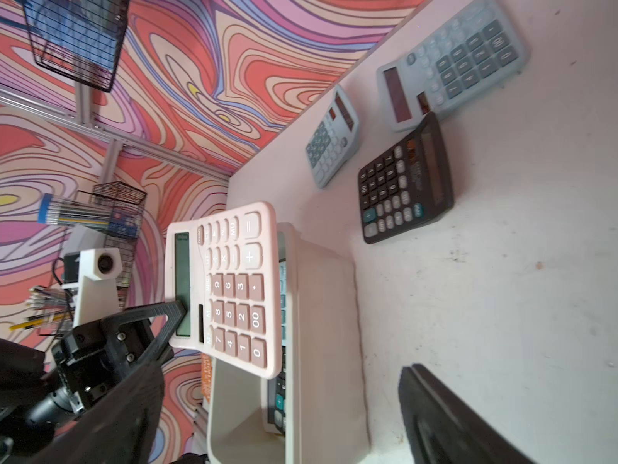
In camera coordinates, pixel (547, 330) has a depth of 25cm.
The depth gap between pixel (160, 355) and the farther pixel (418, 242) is 10cm.
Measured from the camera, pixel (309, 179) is 56cm away.
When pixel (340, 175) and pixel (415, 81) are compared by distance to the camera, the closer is pixel (415, 81).
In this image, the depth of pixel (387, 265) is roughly 38cm.
